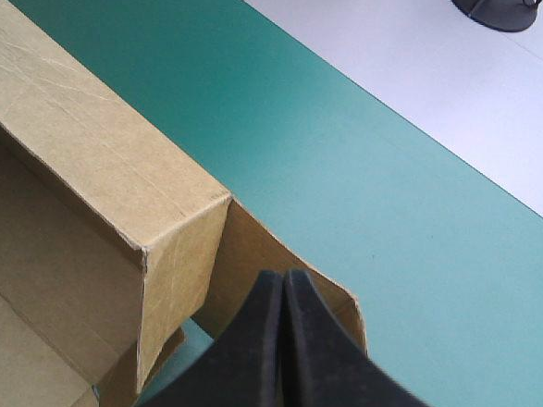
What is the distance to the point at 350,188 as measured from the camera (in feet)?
1.902

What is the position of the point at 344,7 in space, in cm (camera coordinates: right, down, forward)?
(29.3, -78.4, 180.4)

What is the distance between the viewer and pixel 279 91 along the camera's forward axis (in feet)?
2.038

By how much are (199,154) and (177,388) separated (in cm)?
49.5

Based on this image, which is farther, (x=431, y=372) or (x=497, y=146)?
(x=497, y=146)

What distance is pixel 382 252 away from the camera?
551mm

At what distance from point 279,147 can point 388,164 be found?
15.0 cm

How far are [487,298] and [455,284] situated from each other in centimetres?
4.2

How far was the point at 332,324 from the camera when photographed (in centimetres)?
9.3

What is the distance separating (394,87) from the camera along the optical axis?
1.679m

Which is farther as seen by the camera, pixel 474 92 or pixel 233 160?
pixel 474 92

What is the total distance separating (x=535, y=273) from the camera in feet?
1.914

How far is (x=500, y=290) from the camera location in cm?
56.2

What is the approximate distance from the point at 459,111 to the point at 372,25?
0.482 metres

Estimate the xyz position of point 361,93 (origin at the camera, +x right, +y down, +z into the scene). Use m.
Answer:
(0.129, -0.158, 0.652)

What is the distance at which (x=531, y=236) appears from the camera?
60.7cm

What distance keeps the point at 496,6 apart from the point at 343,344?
7.742ft

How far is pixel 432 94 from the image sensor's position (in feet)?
5.602

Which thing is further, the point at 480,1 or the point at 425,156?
the point at 480,1

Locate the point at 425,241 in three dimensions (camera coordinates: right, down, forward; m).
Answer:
(0.192, 0.047, 0.569)

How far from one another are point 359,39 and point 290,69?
123.1 cm
